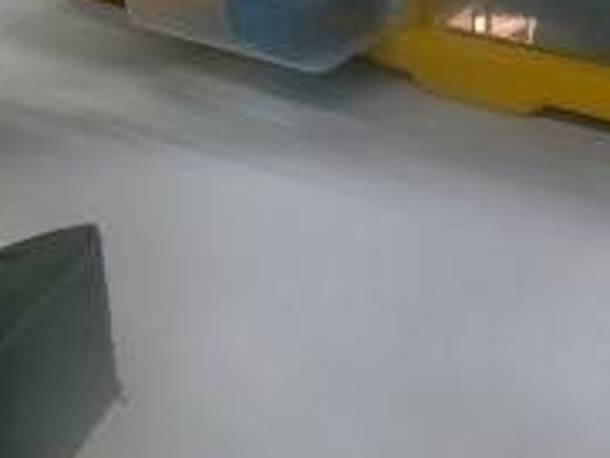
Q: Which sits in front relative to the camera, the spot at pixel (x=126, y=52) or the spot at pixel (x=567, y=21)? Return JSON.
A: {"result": "spot at pixel (x=567, y=21)"}
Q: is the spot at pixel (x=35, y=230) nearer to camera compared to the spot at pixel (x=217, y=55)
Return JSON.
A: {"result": true}
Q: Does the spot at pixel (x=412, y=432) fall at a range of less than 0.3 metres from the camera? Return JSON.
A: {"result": true}
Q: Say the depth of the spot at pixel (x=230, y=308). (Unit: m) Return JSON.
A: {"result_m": 0.219}
